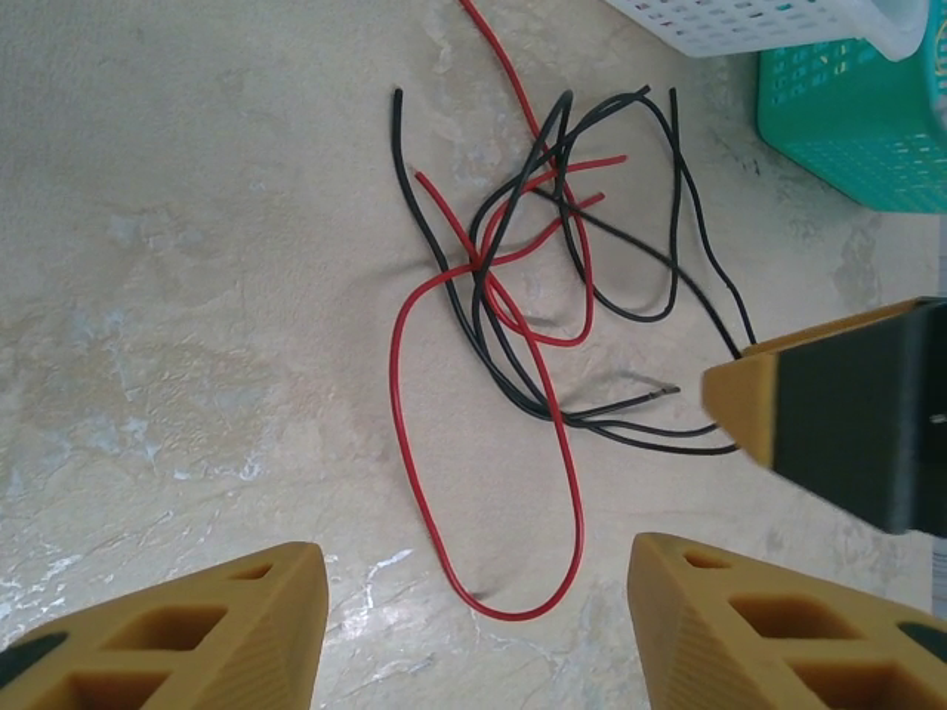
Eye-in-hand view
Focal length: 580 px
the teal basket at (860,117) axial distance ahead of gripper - 27.7 centimeters.
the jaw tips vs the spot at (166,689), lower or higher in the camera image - Higher.
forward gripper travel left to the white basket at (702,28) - 26.5 centimeters.
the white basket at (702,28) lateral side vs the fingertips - Right.
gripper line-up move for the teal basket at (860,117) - 21.7 centimeters right, then 4.9 centimeters up.
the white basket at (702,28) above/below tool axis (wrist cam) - 9.2 centimeters up.
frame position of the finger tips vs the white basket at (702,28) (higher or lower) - Lower.
